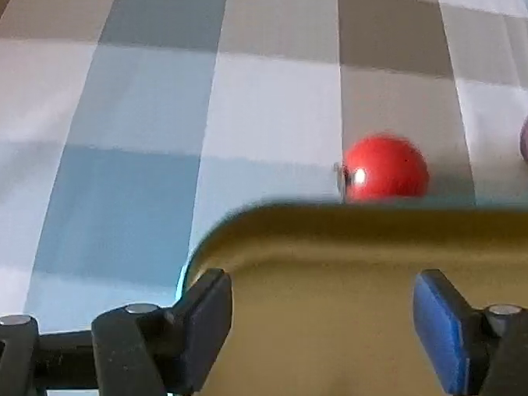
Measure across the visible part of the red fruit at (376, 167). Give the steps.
Physical size: about 3.5 cm
Edges: (341, 171), (426, 162)
Apparent size = sqrt((426 - 341)^2 + (171 - 162)^2) = 85 px
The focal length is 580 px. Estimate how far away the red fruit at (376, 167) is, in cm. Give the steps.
Depth = focal length * physical size / apparent size = 580 * 3.5 / 85 = 23.9 cm
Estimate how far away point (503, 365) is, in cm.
8.0
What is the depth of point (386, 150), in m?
0.235
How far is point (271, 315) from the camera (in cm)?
21.3
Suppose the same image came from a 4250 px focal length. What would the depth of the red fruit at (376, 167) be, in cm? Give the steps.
Depth = focal length * physical size / apparent size = 4250 * 3.5 / 85 = 175.0 cm
